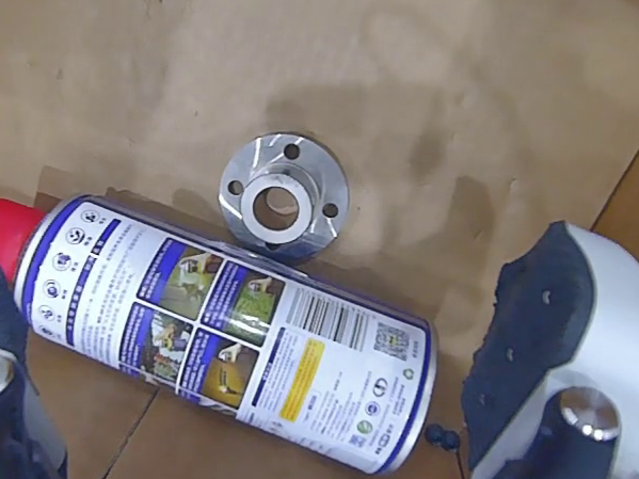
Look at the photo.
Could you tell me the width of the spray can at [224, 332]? 2.4 inches.
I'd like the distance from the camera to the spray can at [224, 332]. 7.2 inches.
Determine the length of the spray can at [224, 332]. 6.3 inches.
